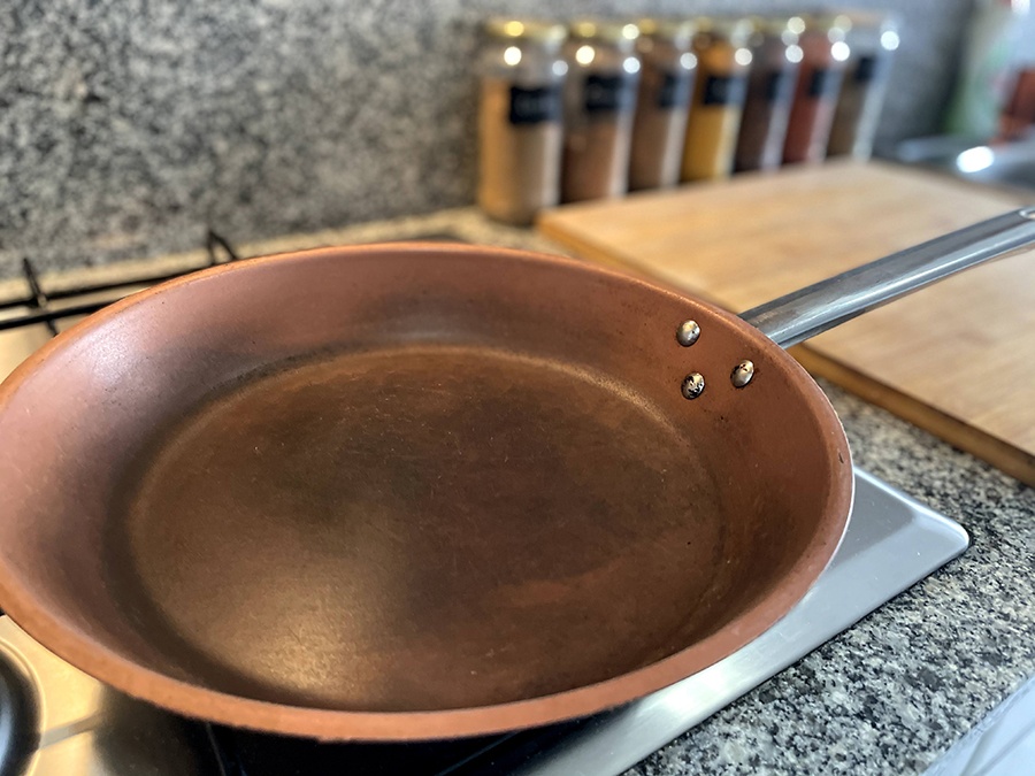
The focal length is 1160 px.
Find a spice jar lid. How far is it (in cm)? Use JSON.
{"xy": [526, 30], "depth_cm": 69.1}
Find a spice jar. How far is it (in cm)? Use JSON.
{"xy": [520, 118], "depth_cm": 71.9}
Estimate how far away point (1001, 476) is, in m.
0.57
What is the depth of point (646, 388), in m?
0.55
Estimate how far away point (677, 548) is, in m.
0.49
